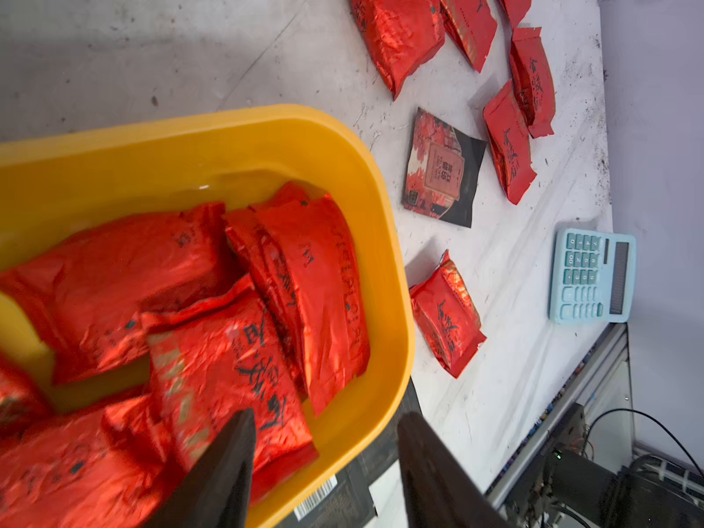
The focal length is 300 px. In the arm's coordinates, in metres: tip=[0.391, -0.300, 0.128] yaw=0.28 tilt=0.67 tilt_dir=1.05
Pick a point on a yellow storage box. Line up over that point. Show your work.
Yellow storage box: at (143, 150)
Where the gripper would land: (271, 367)
Offset right in the picture ≈ -0.052 m
Offset up in the picture ≈ 0.088 m
Picture right, in the arm's axes = (cos(yaw), sin(yaw)) = (cos(0.28), sin(0.28)) = (0.961, 0.276)
Picture up, in the arm's axes = (-sin(yaw), cos(yaw)) = (-0.276, 0.961)
Move = offset right × picture right + offset up × picture up = -0.052 × (0.961, 0.276) + 0.088 × (-0.276, 0.961) = (-0.074, 0.070) m
Goal = tip + move = (0.391, -0.300) + (-0.074, 0.070) = (0.317, -0.230) m
Distance to move = √((-0.074)² + 0.070²) = 0.102 m
Lined up before moving (within 0.02 m)? 0.102 ≥ 0.02, so no
